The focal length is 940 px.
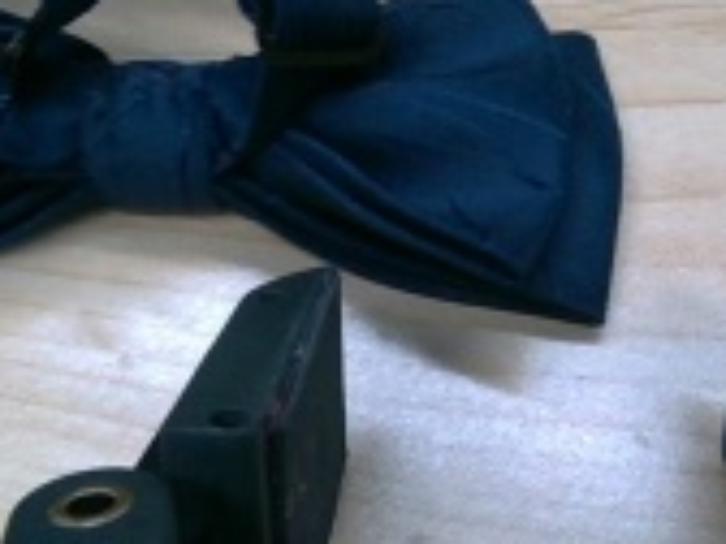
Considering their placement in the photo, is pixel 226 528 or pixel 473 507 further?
pixel 473 507

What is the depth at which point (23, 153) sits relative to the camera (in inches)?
4.86

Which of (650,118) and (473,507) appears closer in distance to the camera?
(473,507)

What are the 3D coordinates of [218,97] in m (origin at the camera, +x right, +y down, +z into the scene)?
(-0.018, -0.022, 0.121)

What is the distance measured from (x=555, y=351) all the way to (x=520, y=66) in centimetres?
3.9

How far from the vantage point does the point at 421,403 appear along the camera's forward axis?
0.115 m

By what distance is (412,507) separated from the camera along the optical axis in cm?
10.9

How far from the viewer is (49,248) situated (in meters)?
0.133

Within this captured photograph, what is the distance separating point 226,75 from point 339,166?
20 mm

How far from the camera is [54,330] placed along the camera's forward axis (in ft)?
0.412

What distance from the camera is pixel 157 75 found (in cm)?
12.4

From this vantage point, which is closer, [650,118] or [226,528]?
[226,528]

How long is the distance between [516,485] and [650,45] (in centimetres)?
7.3

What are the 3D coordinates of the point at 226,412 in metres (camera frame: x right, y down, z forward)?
(-0.010, 0.011, 0.071)

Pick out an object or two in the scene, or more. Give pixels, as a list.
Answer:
- bow tie [196, 136]

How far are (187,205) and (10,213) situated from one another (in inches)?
0.91

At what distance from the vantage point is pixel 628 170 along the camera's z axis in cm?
13.0

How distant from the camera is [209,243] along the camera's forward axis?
0.427ft
